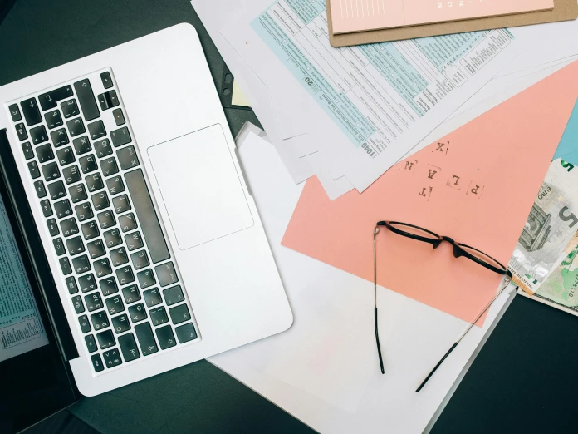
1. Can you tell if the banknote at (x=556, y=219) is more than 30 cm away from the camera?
yes
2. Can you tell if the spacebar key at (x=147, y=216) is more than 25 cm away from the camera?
yes
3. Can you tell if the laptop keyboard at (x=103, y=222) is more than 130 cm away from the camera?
no
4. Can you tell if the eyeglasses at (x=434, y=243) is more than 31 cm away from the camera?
yes
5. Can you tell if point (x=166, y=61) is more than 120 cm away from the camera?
no
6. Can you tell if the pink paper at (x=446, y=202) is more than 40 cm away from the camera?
yes
